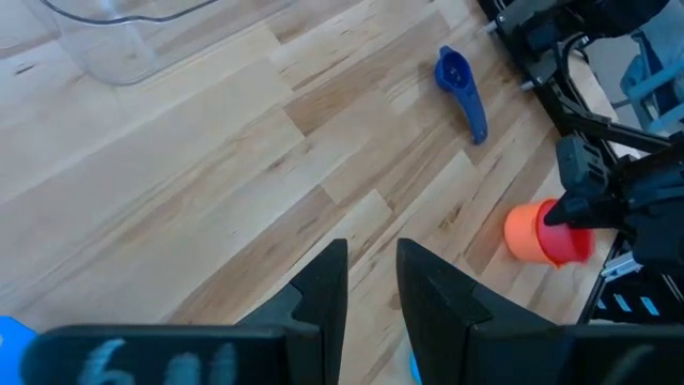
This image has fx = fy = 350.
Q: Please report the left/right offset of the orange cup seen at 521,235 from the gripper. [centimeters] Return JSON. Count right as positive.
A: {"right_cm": 21.4}
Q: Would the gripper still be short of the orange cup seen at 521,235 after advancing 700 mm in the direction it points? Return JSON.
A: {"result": false}
